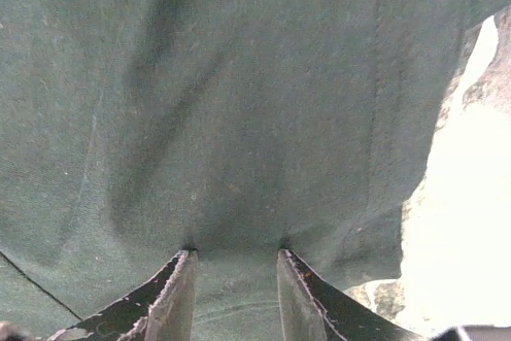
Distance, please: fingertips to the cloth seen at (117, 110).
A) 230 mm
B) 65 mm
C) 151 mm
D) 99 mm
B) 65 mm
